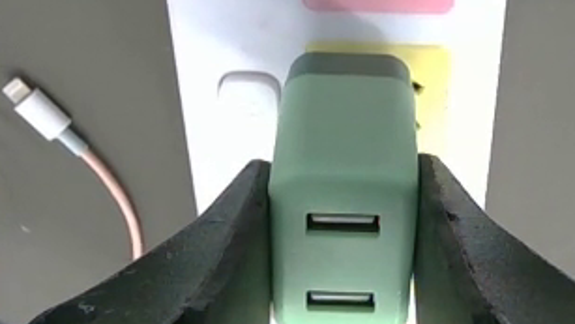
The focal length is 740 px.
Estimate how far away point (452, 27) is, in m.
0.17
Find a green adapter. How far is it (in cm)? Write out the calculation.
Location: (347, 158)
Edge pixels: (270, 195), (416, 195)
Size in pixels = 416 − 270 = 146 px
Actual size ≈ 2.4 cm
Distance from the camera = focal length × actual size / size in pixels = 740 × 2.4 / 146 = 12.2 cm
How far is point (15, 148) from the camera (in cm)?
23.1
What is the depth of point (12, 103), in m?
0.22
